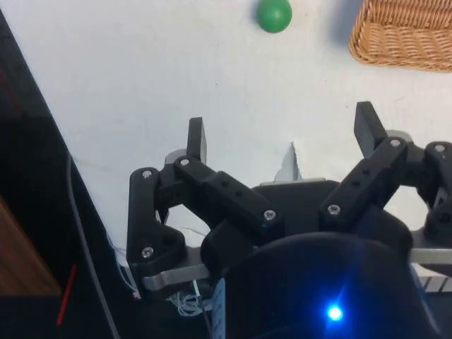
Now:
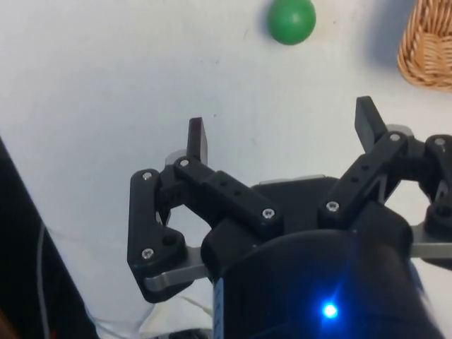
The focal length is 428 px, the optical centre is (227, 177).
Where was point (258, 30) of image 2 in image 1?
[249, 21]
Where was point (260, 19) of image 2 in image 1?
[250, 13]
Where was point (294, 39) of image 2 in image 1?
[277, 28]
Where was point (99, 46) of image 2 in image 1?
[128, 35]
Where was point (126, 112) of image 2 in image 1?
[147, 84]
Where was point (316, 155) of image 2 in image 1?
[294, 114]
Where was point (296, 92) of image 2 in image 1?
[278, 67]
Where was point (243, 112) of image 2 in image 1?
[238, 83]
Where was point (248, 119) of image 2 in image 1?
[242, 88]
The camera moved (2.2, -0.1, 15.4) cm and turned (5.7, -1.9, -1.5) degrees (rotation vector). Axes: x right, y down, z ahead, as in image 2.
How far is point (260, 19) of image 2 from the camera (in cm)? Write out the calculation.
Match in image 1: (250, 13)
Lens distortion: small
With the camera's turn undone = (250, 13) rotated by (-5.7, 1.9, 1.5) degrees = (267, 61)
Disparity in y = 61 − 19 = 42 px
Pixels from centre = 61 − 177 = -116 px
Depth = (focal length × move down − pixels from centre × move ahead) ÷ disparity = (428 × (-0.1) − (-116) × 15.4) ÷ 42 = (-42.8 − (-1786.4)) ÷ 42 = 1743.6 ÷ 42 = 41.5 cm
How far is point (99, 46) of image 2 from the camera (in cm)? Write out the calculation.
Match in image 1: (128, 35)
Lens distortion: small
With the camera's turn undone = (128, 35) rotated by (-5.7, 1.9, 1.5) degrees = (148, 79)
Disparity in x = 148 − 99 = 49 px
Pixels from centre = 148 − 227 = -79 px
Depth = (focal length × move right − pixels from centre × move ahead) ÷ disparity = (428 × 2.2 − (-79) × 15.4) ÷ 49 = (941.6 − (-1216.6)) ÷ 49 = 2158.2 ÷ 49 = 44.0 cm
